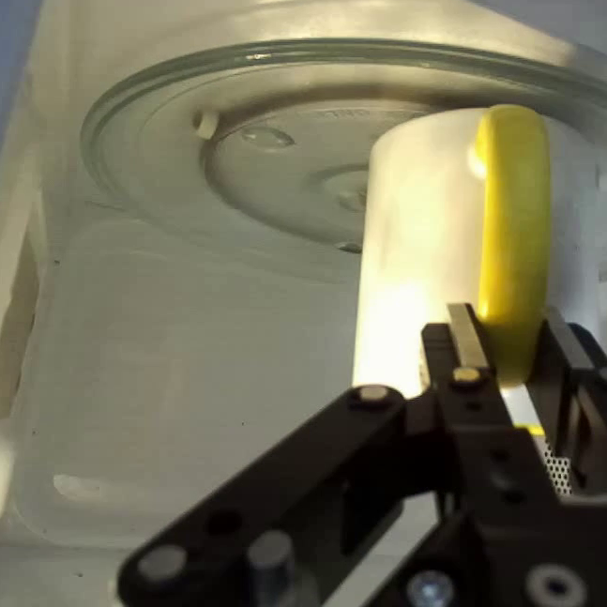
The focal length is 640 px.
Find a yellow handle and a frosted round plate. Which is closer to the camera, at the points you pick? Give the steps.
Yellow handle: at (511, 131), depth ≈ 16.3 cm
Frosted round plate: at (228, 139), depth ≈ 25.4 cm
Compare the depths: 16.3 < 25.4
Answer: yellow handle
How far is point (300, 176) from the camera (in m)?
0.28
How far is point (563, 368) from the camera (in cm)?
13.9
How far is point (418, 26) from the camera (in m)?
0.18
